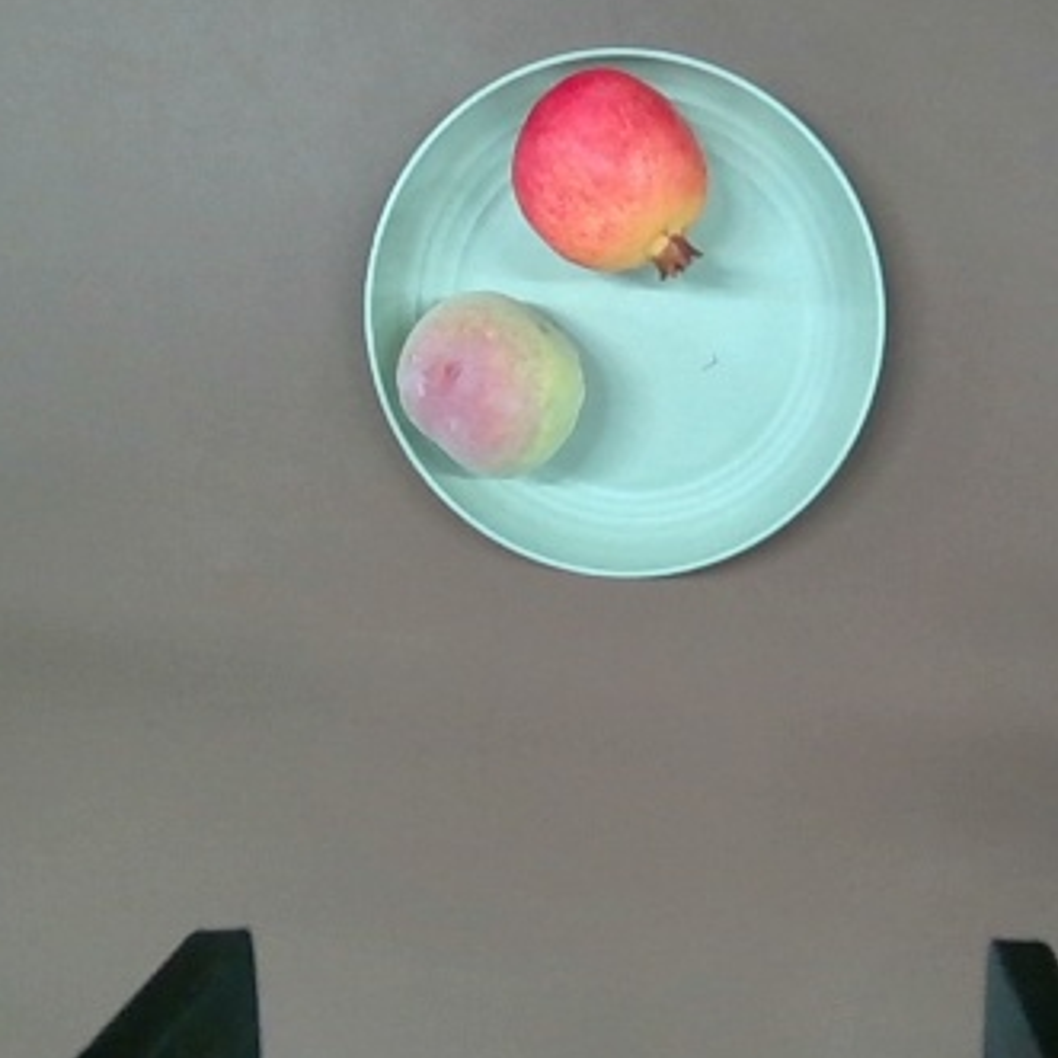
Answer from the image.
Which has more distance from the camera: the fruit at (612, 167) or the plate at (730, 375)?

the plate

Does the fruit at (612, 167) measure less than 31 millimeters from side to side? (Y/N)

N

